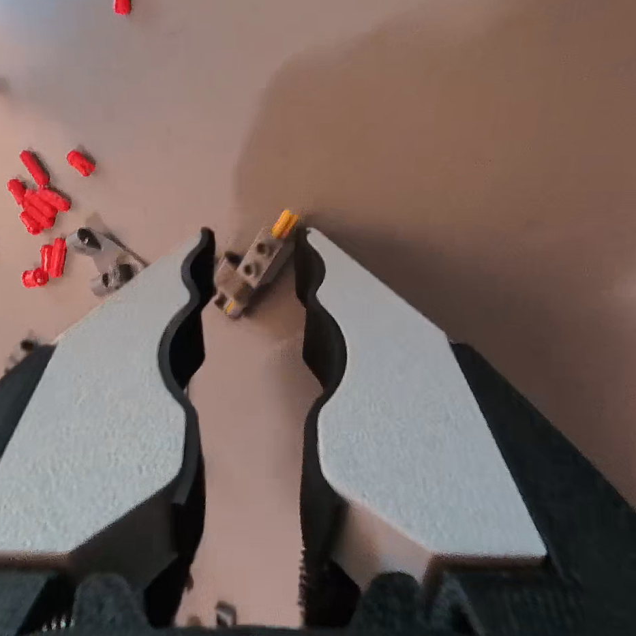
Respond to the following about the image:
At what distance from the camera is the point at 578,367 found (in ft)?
0.456

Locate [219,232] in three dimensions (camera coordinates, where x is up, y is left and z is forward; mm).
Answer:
(28, 33, 171)

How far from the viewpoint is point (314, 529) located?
3.14 inches

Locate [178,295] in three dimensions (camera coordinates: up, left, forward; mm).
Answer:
(5, 28, 104)

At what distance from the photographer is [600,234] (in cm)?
13.2

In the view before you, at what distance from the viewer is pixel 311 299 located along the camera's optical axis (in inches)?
4.24

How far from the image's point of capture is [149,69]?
0.170 metres

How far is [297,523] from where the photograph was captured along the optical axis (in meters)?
0.180

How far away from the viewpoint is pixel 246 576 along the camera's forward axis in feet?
0.631

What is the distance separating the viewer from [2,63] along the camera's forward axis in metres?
0.195

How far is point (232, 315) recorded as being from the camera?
0.170 meters

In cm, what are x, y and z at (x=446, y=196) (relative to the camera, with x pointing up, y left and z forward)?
(3.1, -3.1, 14.3)
